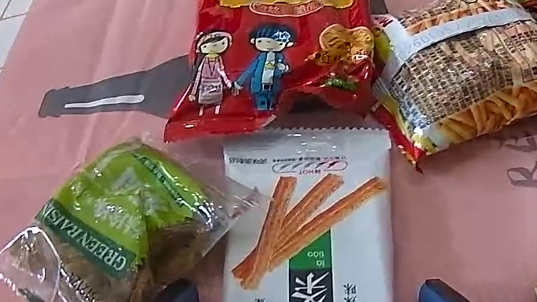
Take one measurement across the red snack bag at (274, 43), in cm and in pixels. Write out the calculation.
Actual size: about 7.4 cm
Edge pixels: (191, 50), (372, 36)
Size in the image = sqrt((372 - 191)^2 + (50 - 36)^2) = 182 px
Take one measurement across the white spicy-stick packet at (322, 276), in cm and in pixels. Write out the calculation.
Actual size: about 5.4 cm
Edge pixels: (224, 274), (392, 279)
Size in the image = sqrt((392 - 224)^2 + (279 - 274)^2) = 168 px
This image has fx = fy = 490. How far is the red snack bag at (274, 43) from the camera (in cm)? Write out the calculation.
Depth = focal length * actual size / size in the image = 490 * 7.4 / 182 = 19.9 cm
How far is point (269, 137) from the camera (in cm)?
18.8
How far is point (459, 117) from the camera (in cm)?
17.7
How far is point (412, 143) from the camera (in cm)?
17.8
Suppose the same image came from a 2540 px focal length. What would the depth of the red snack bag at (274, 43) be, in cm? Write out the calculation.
Depth = focal length * actual size / size in the image = 2540 * 7.4 / 182 = 103.3 cm
